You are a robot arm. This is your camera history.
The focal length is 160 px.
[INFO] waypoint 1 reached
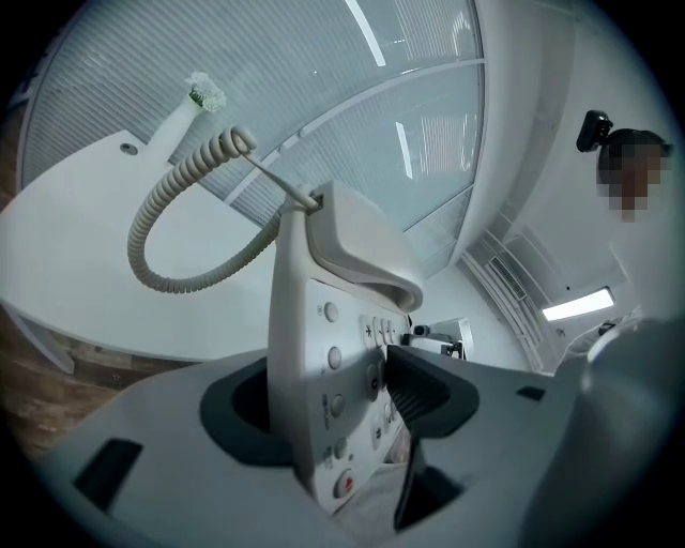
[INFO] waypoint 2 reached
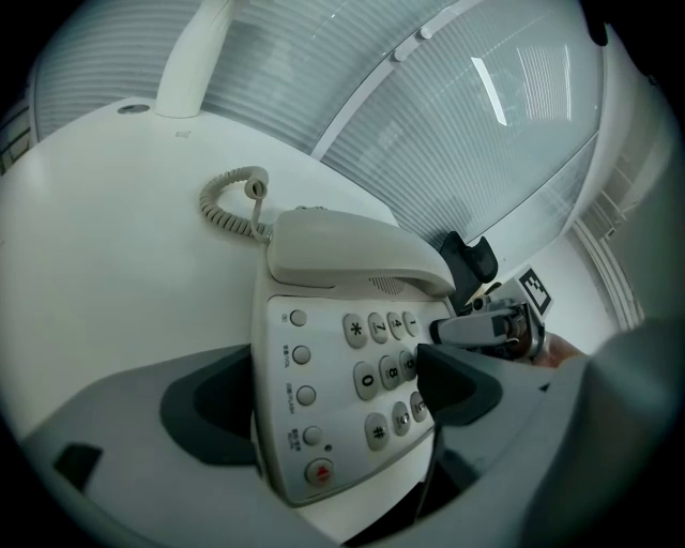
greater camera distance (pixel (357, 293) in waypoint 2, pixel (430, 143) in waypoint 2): Pixel (430, 143) in waypoint 2
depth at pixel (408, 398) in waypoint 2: 8.3cm
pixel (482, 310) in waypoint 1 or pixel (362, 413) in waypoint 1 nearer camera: Pixel (362, 413) in waypoint 1
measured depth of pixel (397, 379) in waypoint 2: 8.5cm
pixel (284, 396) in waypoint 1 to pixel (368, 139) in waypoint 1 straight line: 87.0cm
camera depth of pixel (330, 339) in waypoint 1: 6.3cm
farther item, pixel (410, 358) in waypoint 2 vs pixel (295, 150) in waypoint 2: Pixel (295, 150) in waypoint 2
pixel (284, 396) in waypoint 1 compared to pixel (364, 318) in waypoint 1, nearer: Pixel (284, 396) in waypoint 1
